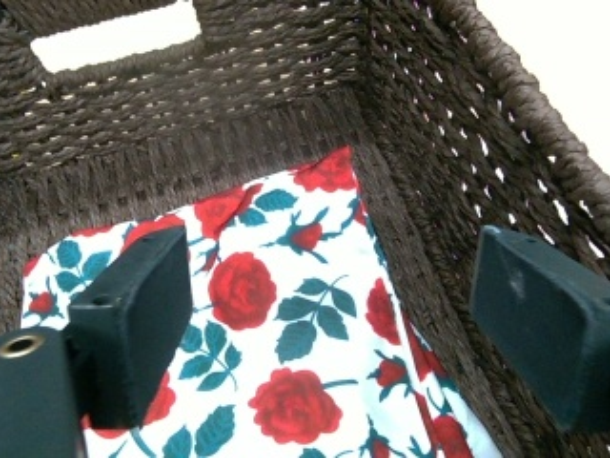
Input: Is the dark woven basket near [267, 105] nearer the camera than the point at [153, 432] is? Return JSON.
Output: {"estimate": false}
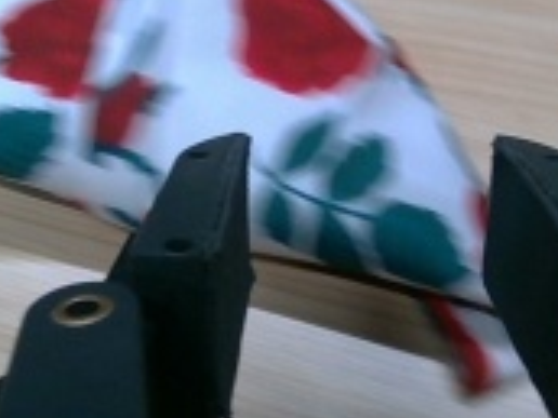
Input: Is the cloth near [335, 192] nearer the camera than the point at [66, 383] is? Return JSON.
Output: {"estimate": false}
